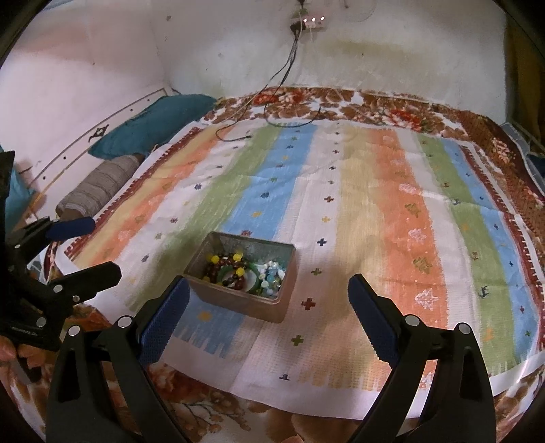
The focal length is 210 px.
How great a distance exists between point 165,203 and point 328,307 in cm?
45.8

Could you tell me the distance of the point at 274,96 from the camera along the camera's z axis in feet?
3.114

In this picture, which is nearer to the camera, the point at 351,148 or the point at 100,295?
the point at 100,295

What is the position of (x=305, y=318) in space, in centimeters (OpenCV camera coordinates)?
(4.4, 13.0, 26.1)

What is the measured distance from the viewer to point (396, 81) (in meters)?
0.705

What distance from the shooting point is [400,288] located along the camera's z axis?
267mm

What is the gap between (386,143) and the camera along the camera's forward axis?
575mm

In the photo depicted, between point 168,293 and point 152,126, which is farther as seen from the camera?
point 152,126

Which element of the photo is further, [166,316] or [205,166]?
[205,166]

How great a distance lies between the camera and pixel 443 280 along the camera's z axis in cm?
25.3

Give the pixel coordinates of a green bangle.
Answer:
(253,280)

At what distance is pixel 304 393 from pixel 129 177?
84.5cm

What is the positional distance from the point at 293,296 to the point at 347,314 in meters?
0.083

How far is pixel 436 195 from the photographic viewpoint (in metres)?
0.387

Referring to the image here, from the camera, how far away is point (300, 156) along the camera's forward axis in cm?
56.9

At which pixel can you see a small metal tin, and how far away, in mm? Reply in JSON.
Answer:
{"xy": [235, 305], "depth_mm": 265}

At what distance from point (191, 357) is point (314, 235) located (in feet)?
0.917

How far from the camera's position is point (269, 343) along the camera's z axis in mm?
239

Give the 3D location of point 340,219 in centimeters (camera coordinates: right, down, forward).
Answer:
(12.8, -0.6, 38.1)
